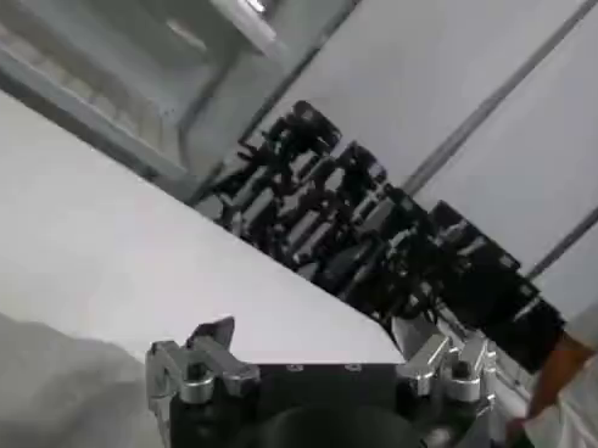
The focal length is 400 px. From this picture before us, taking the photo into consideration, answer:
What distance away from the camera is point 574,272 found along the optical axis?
275.6 centimetres

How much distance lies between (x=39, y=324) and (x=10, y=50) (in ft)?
2.357

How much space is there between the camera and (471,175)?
82.64 inches

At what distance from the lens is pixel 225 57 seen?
3.952 ft

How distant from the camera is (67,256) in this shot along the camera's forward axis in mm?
320

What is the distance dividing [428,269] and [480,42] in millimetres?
1014

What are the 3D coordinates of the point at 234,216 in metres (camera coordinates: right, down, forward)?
(-0.184, -0.022, 1.144)

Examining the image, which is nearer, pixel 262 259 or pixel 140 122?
pixel 262 259

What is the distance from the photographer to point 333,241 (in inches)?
58.73

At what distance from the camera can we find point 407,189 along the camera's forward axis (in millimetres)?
1986

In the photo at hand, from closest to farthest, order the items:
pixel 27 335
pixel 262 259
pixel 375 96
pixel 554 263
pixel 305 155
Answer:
1. pixel 27 335
2. pixel 262 259
3. pixel 305 155
4. pixel 375 96
5. pixel 554 263

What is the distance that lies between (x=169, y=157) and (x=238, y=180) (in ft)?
0.957

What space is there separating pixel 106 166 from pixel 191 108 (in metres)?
0.777

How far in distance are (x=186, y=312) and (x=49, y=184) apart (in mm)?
181

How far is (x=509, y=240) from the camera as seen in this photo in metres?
2.472

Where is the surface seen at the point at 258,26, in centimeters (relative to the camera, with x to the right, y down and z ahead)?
(-9.0, -44.1, 89.6)

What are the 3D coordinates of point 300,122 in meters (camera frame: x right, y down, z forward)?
(0.003, -0.294, 1.168)

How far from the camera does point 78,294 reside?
29.6 centimetres

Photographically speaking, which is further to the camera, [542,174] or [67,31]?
[542,174]

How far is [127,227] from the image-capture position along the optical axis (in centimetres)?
42.6

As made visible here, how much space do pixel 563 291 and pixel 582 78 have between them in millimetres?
1502

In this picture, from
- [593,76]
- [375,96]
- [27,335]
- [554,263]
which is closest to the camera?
[27,335]

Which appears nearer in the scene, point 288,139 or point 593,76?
point 288,139
